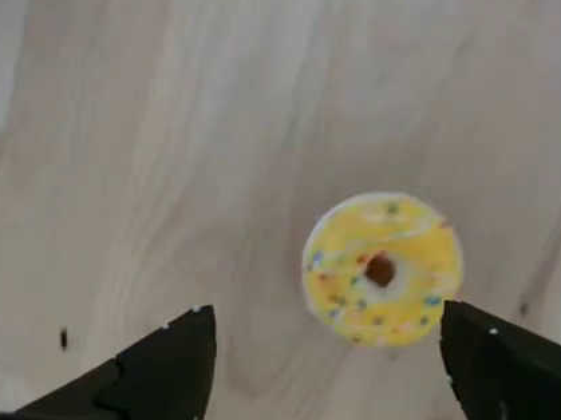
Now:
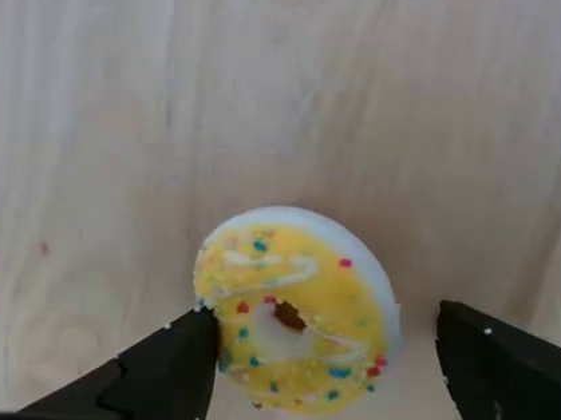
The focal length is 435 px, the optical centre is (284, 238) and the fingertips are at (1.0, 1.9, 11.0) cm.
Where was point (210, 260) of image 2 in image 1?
[345, 220]
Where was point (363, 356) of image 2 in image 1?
[451, 289]
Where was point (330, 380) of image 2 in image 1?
[423, 309]
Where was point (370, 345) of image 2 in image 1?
[456, 281]
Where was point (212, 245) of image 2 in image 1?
[343, 210]
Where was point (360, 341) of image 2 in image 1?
[451, 278]
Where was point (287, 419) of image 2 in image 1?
[357, 360]
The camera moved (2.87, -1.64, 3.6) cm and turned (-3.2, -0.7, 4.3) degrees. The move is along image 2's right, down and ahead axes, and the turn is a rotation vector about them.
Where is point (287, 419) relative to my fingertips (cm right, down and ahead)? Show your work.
In image 1: (357, 360)
Lens distortion: small
With the camera's turn undone = (357, 360) rotated by (3.2, 0.7, -4.3) degrees = (369, 329)
Disparity in y = 329 − 419 = -90 px
Pixels from centre = 329 − 238 = 91 px
Depth = (focal length × move down − pixels from centre × move ahead) ÷ disparity = (435 × (-1.64) − 91 × 3.6) ÷ (-90) = (-713.4 − 327.6) ÷ (-90) = -1041 ÷ (-90) = 11.6 cm
Right of the camera = (x − centre x) × depth ÷ focal length = (287 − 284) × 11.6 ÷ 435 = 0.1 cm
Down from the camera = (y − centre y) × depth ÷ focal length = (419 − 238) × 11.6 ÷ 435 = 4.8 cm
Offset = (right, down, depth) − fingertips = (0.1, 4.8, 11.6) − (1.0, 1.9, 11.0) = (-0.9, 2.9, 0.6) cm
If I closed now, would that point be between the fingertips? no
